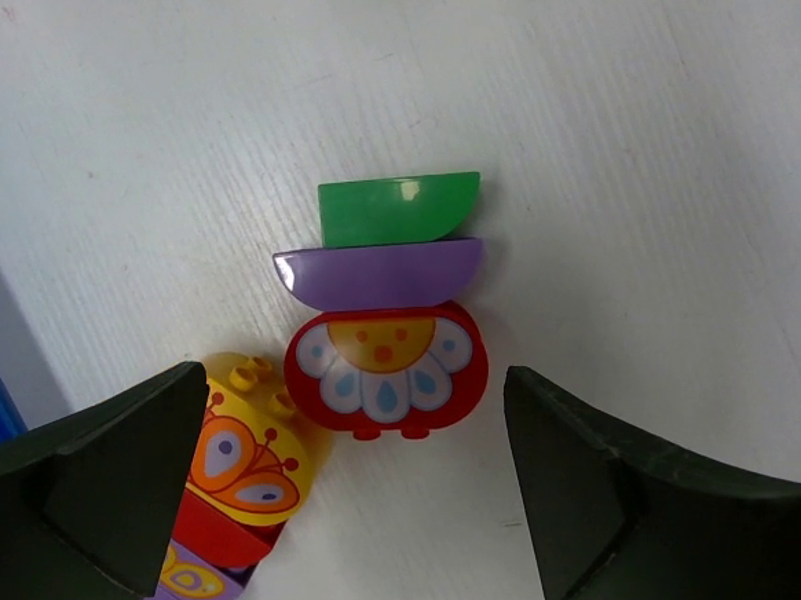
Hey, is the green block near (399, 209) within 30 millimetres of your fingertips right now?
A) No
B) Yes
A) No
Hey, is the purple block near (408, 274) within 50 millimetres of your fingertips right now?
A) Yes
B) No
A) Yes
